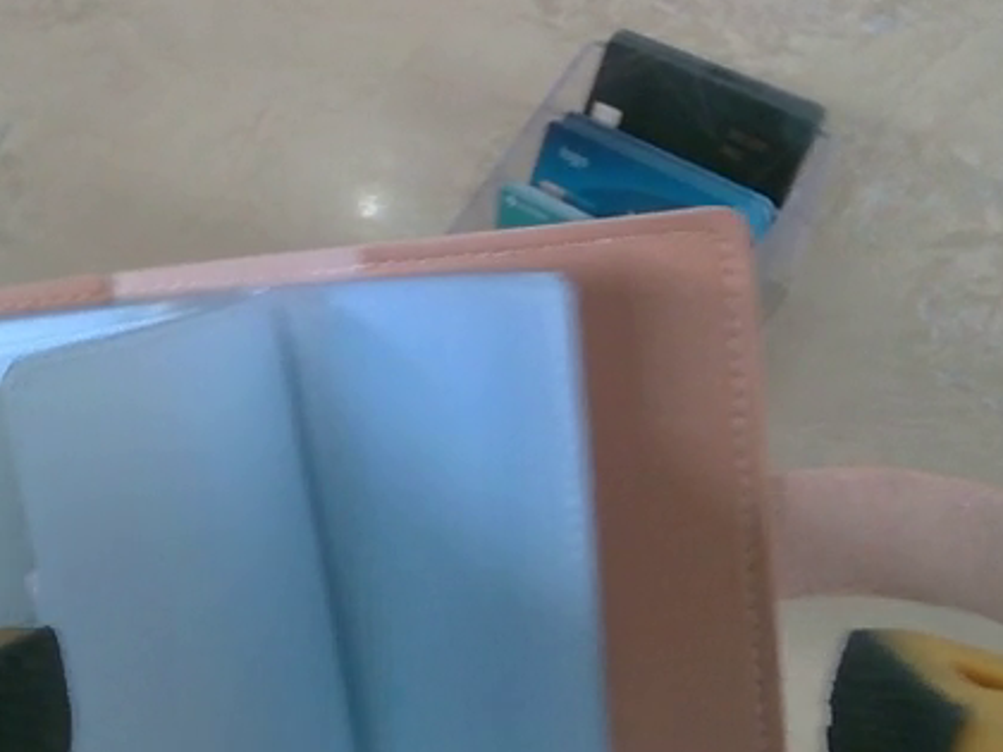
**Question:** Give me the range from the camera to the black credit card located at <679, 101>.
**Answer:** Roughly 34.0 centimetres from the viewpoint.

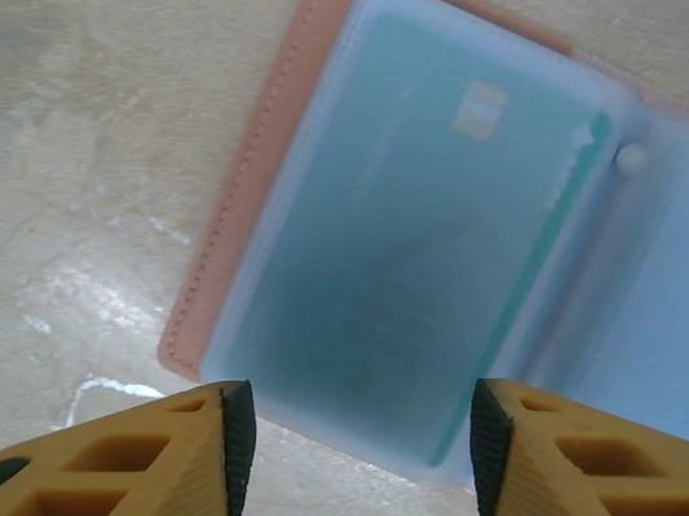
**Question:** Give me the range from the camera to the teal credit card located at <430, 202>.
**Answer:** Roughly 11.1 centimetres from the viewpoint.

